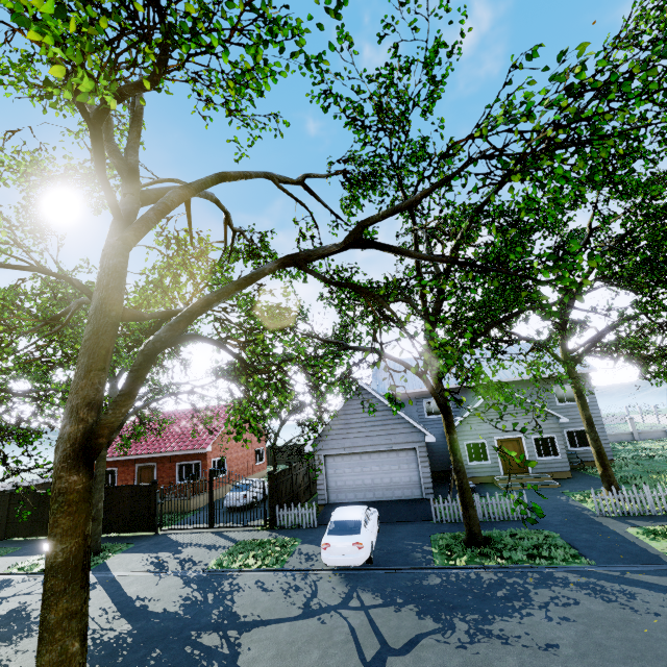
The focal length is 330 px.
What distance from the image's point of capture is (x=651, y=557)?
1012 centimetres

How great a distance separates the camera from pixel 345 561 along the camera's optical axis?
1101 cm

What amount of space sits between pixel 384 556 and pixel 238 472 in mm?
18351

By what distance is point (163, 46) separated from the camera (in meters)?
4.60

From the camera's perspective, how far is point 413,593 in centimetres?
947

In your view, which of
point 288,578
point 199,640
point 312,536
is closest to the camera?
point 199,640

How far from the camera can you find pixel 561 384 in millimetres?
8195

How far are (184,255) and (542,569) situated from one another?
13852mm

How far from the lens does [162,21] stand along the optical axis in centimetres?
445

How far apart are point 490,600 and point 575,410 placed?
62.9ft

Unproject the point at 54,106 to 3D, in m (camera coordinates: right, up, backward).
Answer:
(-3.25, 2.65, -3.89)

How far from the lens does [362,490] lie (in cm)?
1758

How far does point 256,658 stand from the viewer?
7.45 m

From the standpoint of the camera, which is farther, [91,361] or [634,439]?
[634,439]

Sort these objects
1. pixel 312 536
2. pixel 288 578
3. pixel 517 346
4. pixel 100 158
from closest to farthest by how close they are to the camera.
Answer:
1. pixel 100 158
2. pixel 288 578
3. pixel 312 536
4. pixel 517 346

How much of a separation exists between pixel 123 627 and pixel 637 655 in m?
12.1

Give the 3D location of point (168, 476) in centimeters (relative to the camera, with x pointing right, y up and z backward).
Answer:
(-1188, -1031, -2398)

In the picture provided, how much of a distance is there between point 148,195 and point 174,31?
3.20m

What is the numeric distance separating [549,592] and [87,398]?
11.7 m

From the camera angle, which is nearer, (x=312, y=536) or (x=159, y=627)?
(x=159, y=627)

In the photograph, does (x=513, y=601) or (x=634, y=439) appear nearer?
(x=513, y=601)

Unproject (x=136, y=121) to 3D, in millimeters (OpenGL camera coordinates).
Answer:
(-4064, 4365, -6863)

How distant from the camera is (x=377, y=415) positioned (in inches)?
715
